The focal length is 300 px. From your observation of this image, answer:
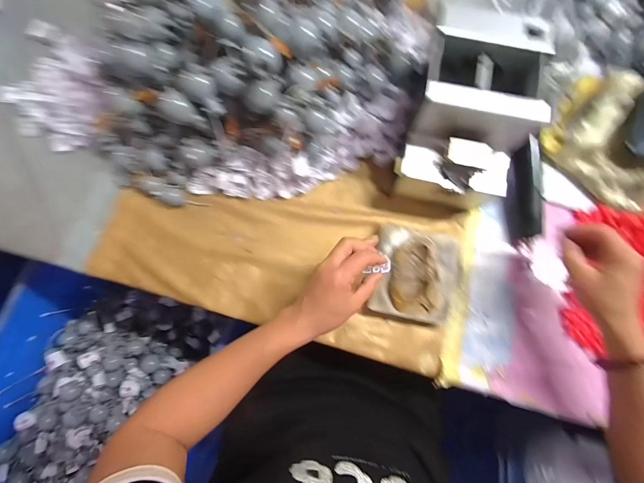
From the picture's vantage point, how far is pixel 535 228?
41.4 cm

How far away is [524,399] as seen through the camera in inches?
15.40

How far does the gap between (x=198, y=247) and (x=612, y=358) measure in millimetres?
505

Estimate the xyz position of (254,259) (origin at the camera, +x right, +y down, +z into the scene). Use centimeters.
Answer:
(-9.3, 2.5, 41.8)

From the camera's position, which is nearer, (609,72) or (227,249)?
(227,249)

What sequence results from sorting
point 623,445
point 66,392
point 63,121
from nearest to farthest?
point 623,445 < point 63,121 < point 66,392

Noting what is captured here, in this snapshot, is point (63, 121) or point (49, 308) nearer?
point (63, 121)

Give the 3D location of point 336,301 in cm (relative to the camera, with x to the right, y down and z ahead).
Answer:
(1.5, 6.2, 31.3)

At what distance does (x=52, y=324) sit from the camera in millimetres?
644

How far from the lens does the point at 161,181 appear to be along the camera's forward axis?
42.3 centimetres

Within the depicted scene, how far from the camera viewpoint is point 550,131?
0.434 m

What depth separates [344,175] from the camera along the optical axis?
0.452 metres

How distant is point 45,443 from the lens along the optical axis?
642 millimetres

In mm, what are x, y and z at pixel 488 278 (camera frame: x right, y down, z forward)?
(232, 51, 422)

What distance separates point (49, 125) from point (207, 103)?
27.5 centimetres

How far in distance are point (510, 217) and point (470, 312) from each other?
0.151 m

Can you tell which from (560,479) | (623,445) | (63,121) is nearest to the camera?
(623,445)

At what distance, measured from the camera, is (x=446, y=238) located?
40.4 centimetres

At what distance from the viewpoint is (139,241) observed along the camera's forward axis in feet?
1.397

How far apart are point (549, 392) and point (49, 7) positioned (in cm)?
99.6

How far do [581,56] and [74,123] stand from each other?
78.3 cm

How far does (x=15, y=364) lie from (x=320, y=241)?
661 millimetres

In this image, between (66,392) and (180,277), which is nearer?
(180,277)
